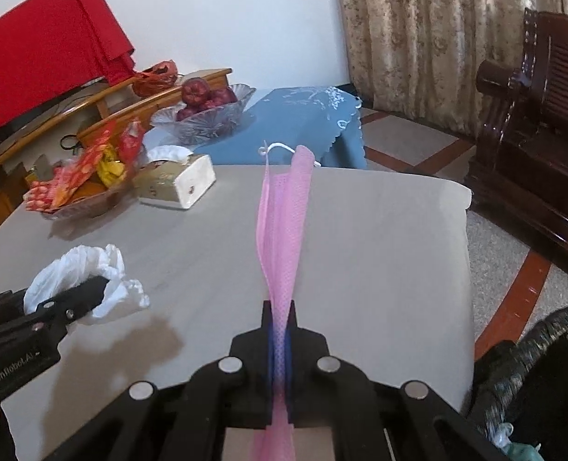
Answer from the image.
farther of the point at (300,89) and the point at (465,231): the point at (300,89)
extra camera distance the point at (442,314) compared to the point at (55,359): 12.9 cm
the point at (417,70) camera distance: 158.3 cm
farther from lens, the point at (349,434) or the point at (86,183): the point at (86,183)
